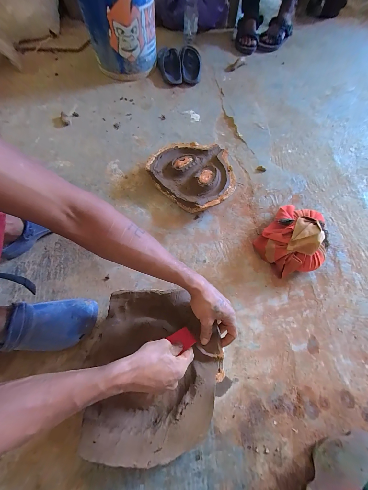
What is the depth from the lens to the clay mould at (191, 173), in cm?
61.8
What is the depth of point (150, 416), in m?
0.36
